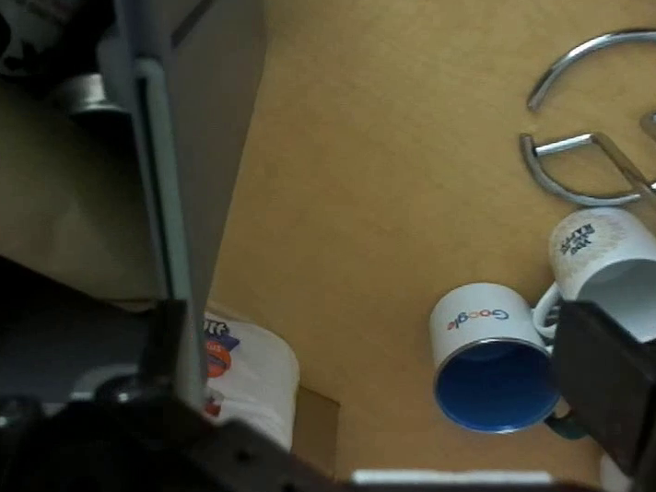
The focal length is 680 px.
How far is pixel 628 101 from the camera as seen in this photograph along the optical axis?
0.520 m

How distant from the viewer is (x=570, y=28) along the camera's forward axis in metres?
0.494

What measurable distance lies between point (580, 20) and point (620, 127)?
8.8cm

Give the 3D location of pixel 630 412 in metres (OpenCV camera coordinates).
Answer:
(0.057, 0.032, 0.137)

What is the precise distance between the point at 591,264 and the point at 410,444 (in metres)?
0.292

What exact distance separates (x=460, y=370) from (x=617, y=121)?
0.226 metres

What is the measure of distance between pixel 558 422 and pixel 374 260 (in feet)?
0.767

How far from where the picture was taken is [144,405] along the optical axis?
0.108 meters

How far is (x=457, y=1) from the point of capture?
1.591 feet

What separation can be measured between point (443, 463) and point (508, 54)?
421 millimetres

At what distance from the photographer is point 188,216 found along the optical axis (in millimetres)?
182

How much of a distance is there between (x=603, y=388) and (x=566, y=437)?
0.561 meters

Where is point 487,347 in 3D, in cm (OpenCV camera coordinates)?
(13.1, 8.5, 58.6)

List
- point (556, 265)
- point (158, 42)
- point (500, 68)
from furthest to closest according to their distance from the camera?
point (556, 265) → point (500, 68) → point (158, 42)

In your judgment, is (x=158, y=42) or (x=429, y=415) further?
(x=429, y=415)

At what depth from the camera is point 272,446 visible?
9.4cm

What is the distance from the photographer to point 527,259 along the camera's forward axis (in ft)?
1.930

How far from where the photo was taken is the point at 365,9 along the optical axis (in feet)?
1.599

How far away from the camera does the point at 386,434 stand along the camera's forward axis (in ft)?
2.296

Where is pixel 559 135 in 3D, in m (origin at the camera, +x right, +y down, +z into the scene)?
(0.171, -0.083, 0.534)

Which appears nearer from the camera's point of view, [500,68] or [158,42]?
[158,42]

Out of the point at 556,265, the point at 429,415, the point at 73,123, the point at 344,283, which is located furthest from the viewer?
the point at 429,415

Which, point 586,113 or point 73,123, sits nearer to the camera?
point 73,123
